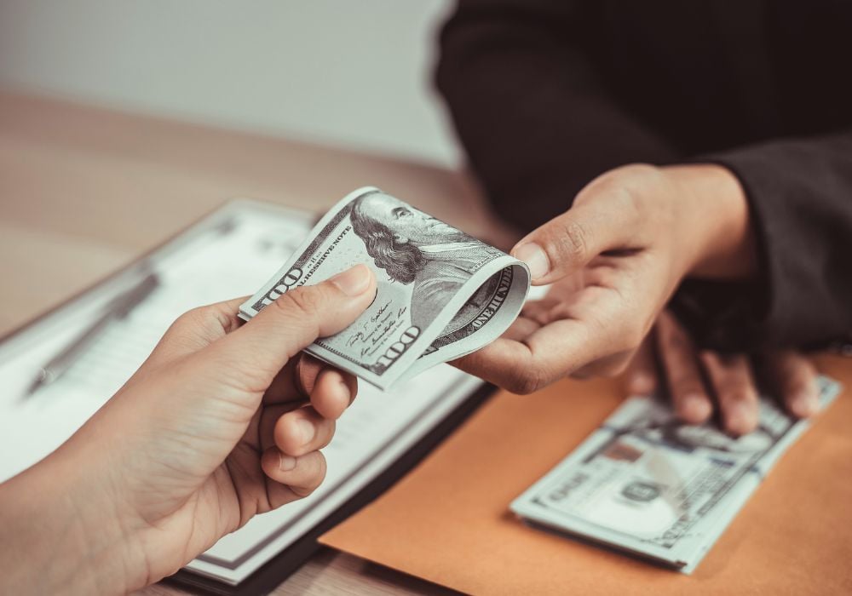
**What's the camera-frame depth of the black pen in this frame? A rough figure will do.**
718mm.

